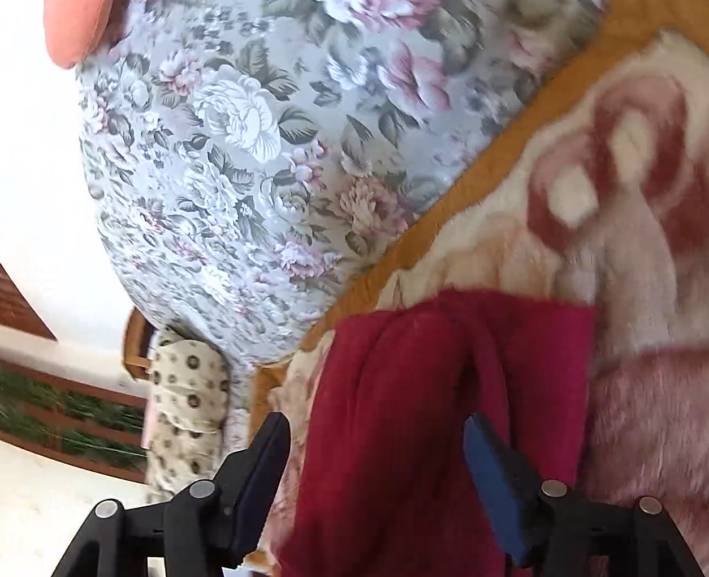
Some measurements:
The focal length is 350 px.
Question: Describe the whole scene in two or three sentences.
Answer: The view is tilted, with a dark two-pronged gripper reaching in from the bottom edge towards a piece of dark red fabric on a fuzzy, patterned blanket. Beyond it is a large surface covered in floral fabric, with a spotted, cream-coloured soft item at its far end. Pale walls or floor areas are visible on the left.

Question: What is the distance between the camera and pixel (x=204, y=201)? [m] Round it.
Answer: 0.47

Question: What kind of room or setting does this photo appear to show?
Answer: It looks like a bedroom or similar indoor room with soft fabrics spread out.

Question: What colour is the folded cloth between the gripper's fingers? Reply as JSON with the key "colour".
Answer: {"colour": "dark red"}

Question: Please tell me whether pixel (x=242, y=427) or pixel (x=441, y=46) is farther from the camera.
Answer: pixel (x=242, y=427)

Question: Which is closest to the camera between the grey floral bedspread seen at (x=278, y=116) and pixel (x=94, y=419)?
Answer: grey floral bedspread seen at (x=278, y=116)

